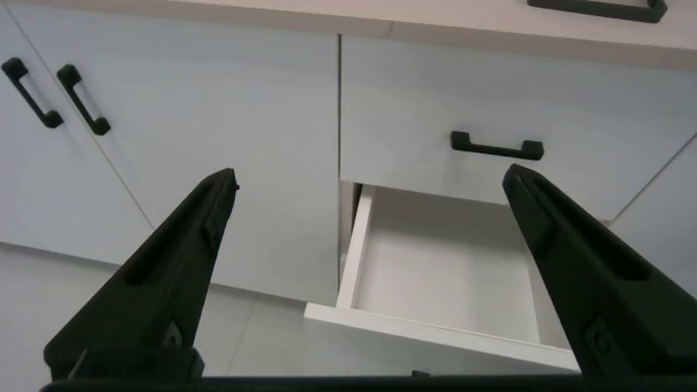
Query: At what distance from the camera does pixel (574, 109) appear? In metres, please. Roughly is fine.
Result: 0.33
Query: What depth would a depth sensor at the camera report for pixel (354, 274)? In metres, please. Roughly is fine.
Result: 0.46
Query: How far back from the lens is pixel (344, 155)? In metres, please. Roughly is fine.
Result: 0.43
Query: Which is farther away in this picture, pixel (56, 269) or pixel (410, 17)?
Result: pixel (56, 269)
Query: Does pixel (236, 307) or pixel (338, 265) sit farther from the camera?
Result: pixel (236, 307)
